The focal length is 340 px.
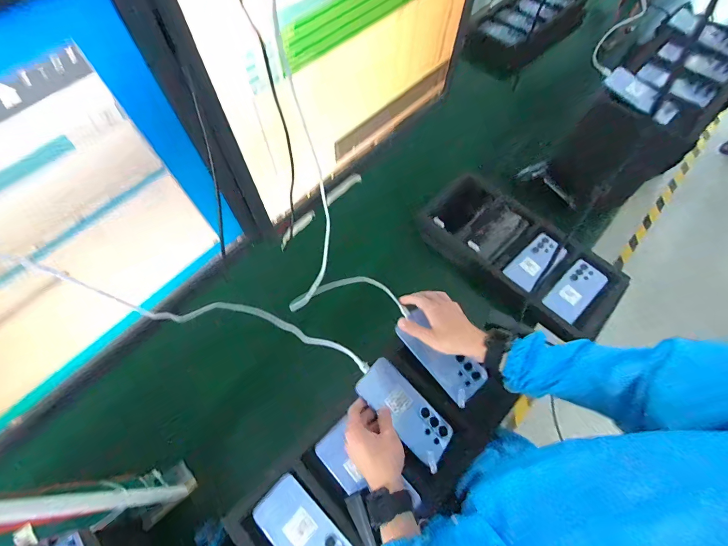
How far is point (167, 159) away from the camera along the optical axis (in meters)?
0.263

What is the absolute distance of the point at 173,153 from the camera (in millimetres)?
263

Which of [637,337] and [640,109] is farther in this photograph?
[637,337]

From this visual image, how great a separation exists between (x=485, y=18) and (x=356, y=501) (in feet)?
5.020

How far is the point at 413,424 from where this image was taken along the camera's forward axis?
0.545 meters

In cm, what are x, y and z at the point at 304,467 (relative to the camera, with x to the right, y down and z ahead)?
(-9.3, 30.5, 54.0)

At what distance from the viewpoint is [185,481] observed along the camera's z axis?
2.256 feet

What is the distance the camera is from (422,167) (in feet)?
2.889

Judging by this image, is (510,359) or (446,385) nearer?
(510,359)

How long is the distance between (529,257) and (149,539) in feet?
3.101

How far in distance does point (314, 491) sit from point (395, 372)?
21.7 cm

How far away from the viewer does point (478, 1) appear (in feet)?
3.900

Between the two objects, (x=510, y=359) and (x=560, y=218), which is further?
(x=560, y=218)

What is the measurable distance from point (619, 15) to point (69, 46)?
4.406 ft

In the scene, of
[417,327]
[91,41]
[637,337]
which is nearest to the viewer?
[91,41]

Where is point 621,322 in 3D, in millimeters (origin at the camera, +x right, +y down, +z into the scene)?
(1367, 261, 1822)

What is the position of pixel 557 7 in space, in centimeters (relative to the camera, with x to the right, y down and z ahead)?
(63.3, -86.7, 112.4)

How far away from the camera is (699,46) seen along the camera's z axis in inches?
33.28

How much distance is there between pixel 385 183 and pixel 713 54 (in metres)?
0.814

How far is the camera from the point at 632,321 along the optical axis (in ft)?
5.907

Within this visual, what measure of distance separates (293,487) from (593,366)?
463mm

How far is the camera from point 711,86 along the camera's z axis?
81.7 cm

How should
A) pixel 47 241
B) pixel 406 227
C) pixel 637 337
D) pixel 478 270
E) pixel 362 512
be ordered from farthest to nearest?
pixel 637 337 → pixel 406 227 → pixel 478 270 → pixel 362 512 → pixel 47 241
